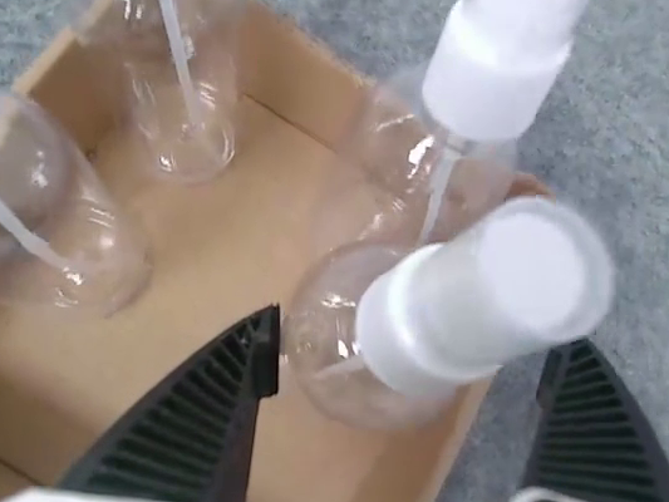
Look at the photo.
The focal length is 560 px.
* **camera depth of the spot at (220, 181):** 27 centimeters
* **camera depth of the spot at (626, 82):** 33 centimeters
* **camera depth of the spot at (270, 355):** 12 centimeters
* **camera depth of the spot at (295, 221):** 27 centimeters
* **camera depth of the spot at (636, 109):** 32 centimeters
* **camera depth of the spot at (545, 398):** 10 centimeters
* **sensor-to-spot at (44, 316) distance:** 24 centimeters
